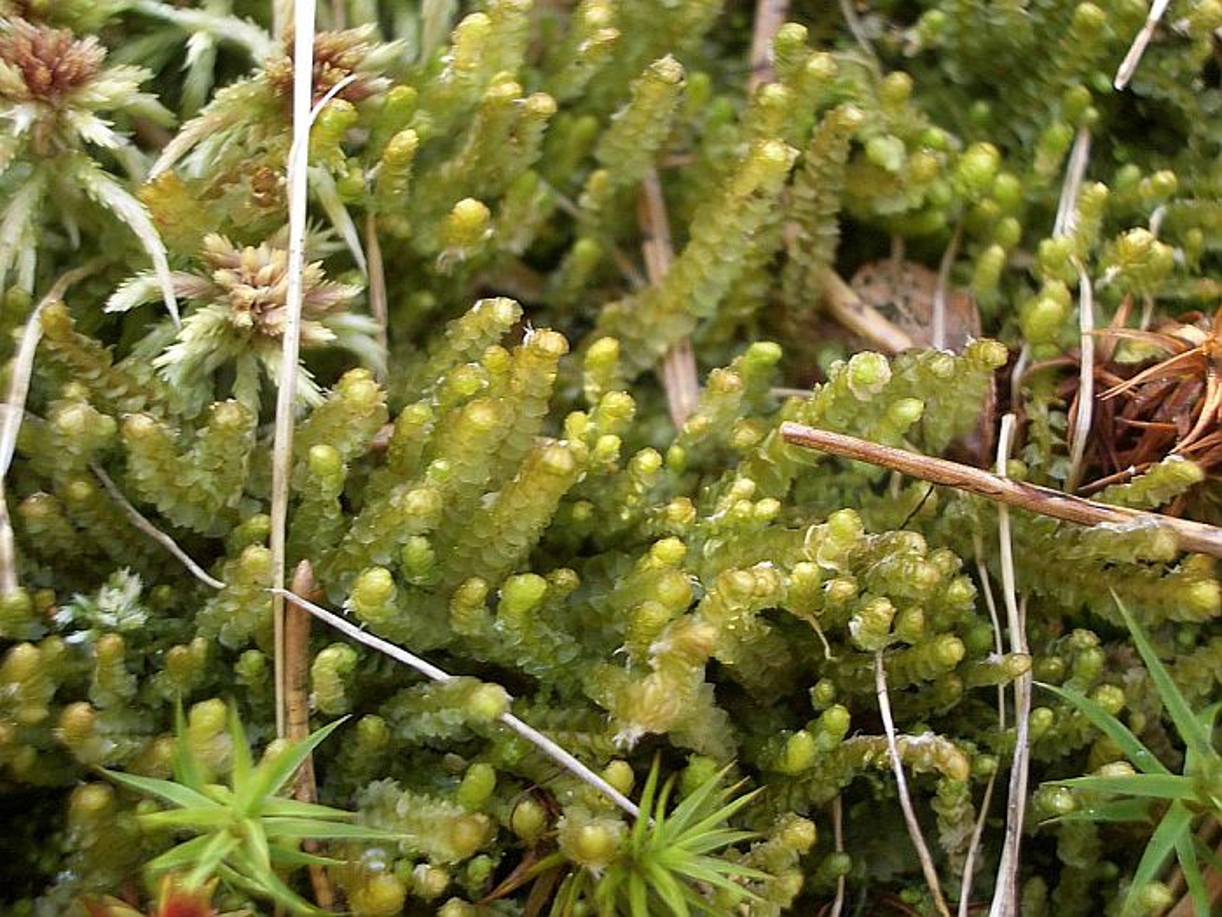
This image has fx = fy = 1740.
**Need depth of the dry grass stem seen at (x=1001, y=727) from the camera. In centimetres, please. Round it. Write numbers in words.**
twelve centimetres

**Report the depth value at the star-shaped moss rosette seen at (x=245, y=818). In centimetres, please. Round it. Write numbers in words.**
ten centimetres

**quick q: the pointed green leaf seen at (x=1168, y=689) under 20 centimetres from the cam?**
yes

